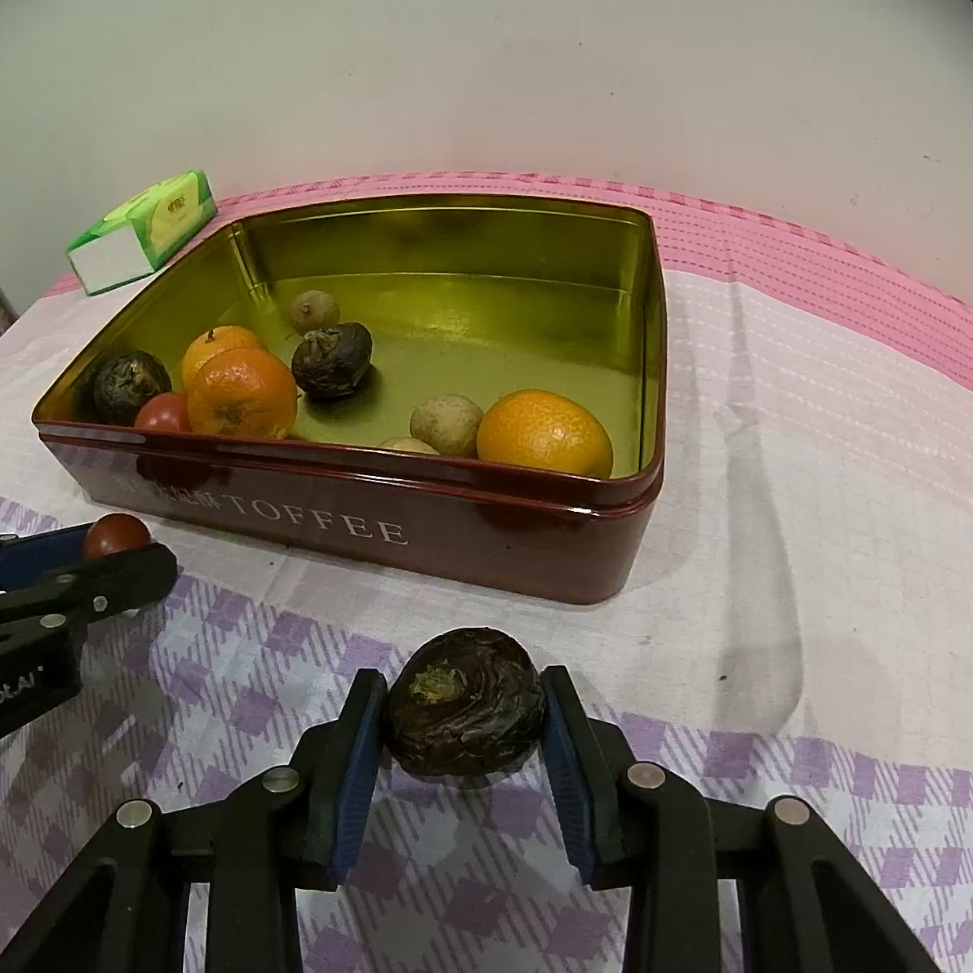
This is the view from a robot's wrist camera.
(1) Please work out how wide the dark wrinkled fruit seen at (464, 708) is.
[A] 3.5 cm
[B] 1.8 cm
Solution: [A]
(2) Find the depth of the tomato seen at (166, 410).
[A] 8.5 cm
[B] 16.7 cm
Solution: [B]
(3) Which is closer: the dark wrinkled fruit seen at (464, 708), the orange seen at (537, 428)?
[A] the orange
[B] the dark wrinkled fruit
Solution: [B]
